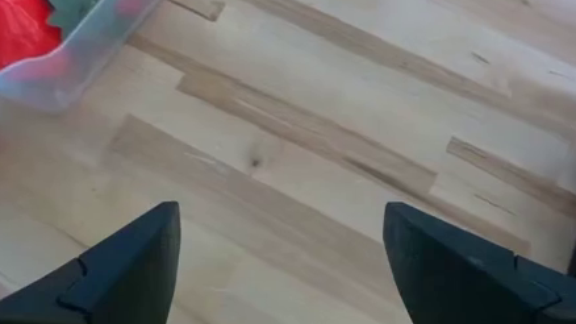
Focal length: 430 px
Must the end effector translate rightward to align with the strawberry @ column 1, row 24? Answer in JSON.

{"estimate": false}

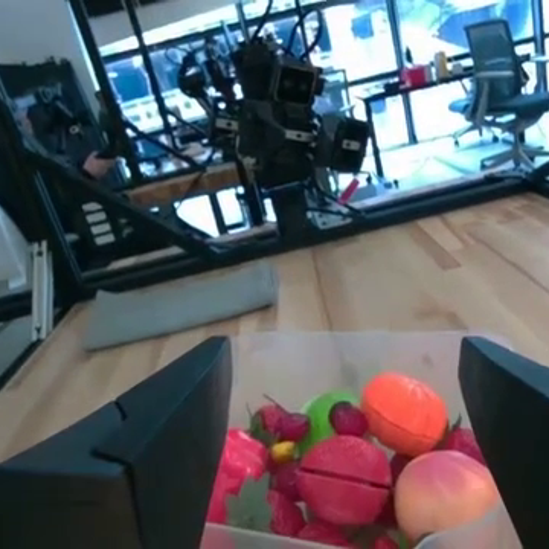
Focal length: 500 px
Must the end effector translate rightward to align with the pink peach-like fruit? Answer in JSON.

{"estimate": true}

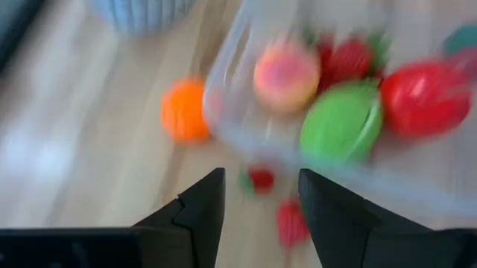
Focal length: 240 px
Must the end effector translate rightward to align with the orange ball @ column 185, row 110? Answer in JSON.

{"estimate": false}

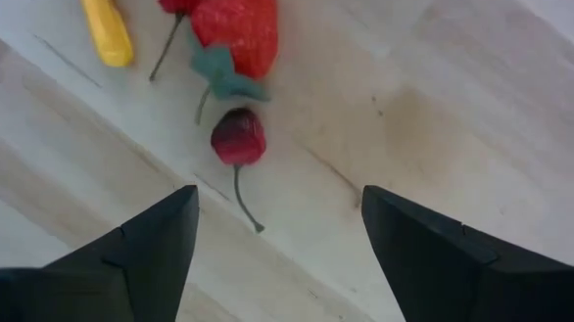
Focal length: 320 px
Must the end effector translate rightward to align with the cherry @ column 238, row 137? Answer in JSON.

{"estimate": false}

